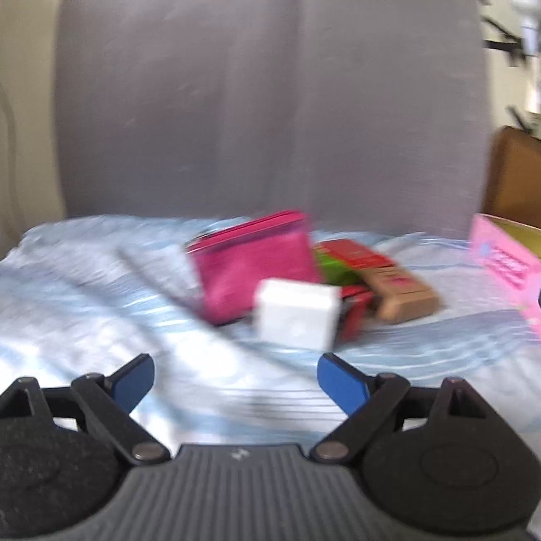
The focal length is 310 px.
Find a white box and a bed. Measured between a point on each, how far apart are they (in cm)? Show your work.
White box: pixel (296, 318), depth ≈ 20.0 cm
Bed: pixel (24, 299), depth ≈ 24.5 cm
Difference in the image plane ≈ 24.5 cm
Depth difference = 24.5 − 20.0 = 4.5 cm
Distance = √(difference in the image plane² + depth difference²) = √(24.5² + 4.5²) = 24.9 cm
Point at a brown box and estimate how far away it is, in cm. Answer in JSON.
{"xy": [404, 296], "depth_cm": 23.8}
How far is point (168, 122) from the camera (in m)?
0.395
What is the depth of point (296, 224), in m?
0.223
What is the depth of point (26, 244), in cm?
35.5
